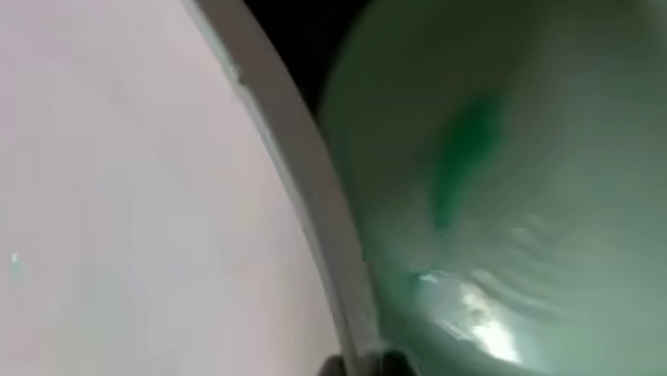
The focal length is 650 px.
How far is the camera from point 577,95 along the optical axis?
240 mm

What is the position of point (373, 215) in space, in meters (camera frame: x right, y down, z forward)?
(0.016, 0.011, 0.256)

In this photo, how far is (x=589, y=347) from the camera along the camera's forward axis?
0.796ft

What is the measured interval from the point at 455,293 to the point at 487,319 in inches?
0.61

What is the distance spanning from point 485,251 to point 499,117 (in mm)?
52

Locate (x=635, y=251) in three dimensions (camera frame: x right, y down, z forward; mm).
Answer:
(112, 23, 236)

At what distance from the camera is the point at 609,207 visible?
0.778 ft

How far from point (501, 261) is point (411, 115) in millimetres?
66

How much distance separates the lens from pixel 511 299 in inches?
9.66

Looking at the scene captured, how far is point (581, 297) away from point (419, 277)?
0.200ft

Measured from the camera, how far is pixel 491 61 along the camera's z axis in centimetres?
24.7

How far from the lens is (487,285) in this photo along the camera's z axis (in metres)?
0.247

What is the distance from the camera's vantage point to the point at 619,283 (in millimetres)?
238

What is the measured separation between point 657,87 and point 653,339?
94 millimetres

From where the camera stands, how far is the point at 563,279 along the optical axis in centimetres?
24.1

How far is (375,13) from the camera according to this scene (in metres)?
0.252

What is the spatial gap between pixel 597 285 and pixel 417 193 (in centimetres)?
7.5

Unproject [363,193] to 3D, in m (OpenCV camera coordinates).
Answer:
(0.012, 0.002, 0.258)
